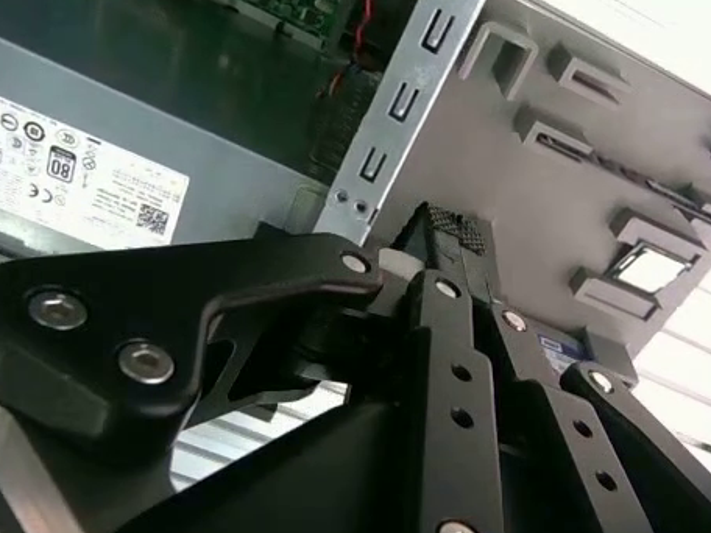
Please tell me the depth of the spot at [234, 443] as seen from the camera. Answer in centimetres. Reply in plain English.
Answer: The spot at [234, 443] is at a depth of 50.4 cm.
Depth of the spot at [69, 259] from the viewer (centimetres)? Reply in plain English.
Answer: The depth at the spot at [69, 259] is 8.4 cm.
Straight-line distance, the spot at [234, 443] to the spot at [158, 211] (centimetres)? Reply in plain English.
Answer: The distance of the spot at [234, 443] from the spot at [158, 211] is about 32.4 cm.
Which one's nearer, the spot at [158, 211] or the spot at [27, 312]? Reply in plain English.
Answer: From the camera's viewpoint, the closer of the spot at [158, 211] and the spot at [27, 312] is the spot at [27, 312].
How far is the spot at [604, 382] from where the picture was taken (centimetres)? Reply in plain English.
Answer: From the look of it, the spot at [604, 382] is 12.0 cm from the camera.
quick q: the spot at [314, 8] farther from cam than the spot at [641, 487]?
Answer: yes
How far off is the spot at [604, 382] from the spot at [641, 487] (centimetres)? Reply in plain English.
Answer: The Euclidean distance from the spot at [641, 487] to the spot at [604, 382] measures 2.3 cm.
